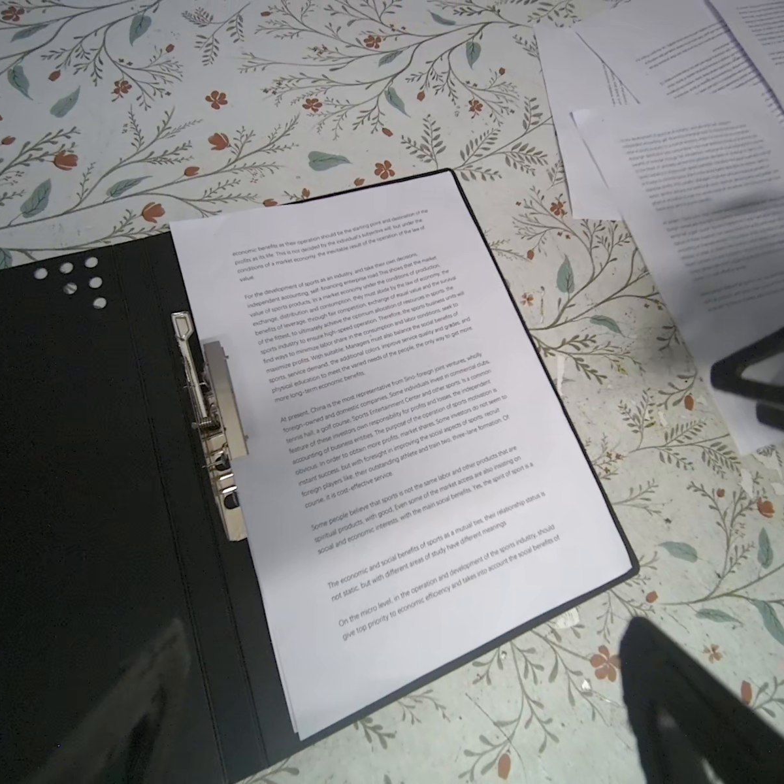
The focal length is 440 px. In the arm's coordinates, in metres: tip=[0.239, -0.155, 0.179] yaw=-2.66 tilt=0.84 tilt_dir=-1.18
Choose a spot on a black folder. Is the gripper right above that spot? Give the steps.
Black folder: pixel (19, 619)
Where the gripper would land: (366, 601)
Error right in the picture ≈ -0.178 m
Error up in the picture ≈ -0.006 m
Picture right, in the arm's axes = (cos(yaw), sin(yaw)) = (cos(-2.66), sin(-2.66)) = (-0.886, -0.463)
Picture up, in the arm's axes = (-sin(yaw), cos(yaw)) = (0.463, -0.886)
Move = error right * picture right + error up * picture up = -0.178 * (-0.886, -0.463) + (-0.006) * (0.463, -0.886) = (0.155, 0.088) m
New position = tip + move = (0.239, -0.155) + (0.155, 0.088) = (0.394, -0.067) m
Length of the move = sqrt(0.155^2 + 0.088^2) = 0.178 m
Lined up (within 0.02 m)? 0.178 >= 0.02, so no
